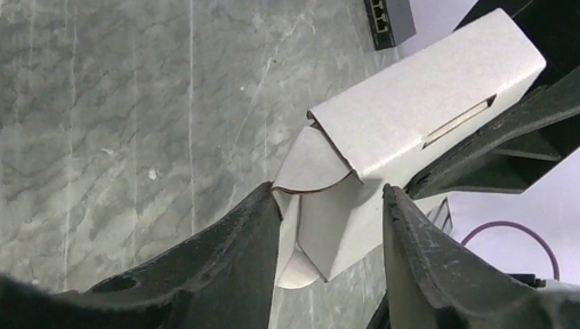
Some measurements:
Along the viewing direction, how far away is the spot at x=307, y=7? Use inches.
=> around 17 inches
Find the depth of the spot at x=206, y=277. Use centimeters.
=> around 8 centimeters
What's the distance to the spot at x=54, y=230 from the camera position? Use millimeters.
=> around 220 millimeters
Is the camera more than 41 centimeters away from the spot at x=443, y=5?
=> yes
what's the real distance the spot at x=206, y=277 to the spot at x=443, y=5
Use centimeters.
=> around 68 centimeters
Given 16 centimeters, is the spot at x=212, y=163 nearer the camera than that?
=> no
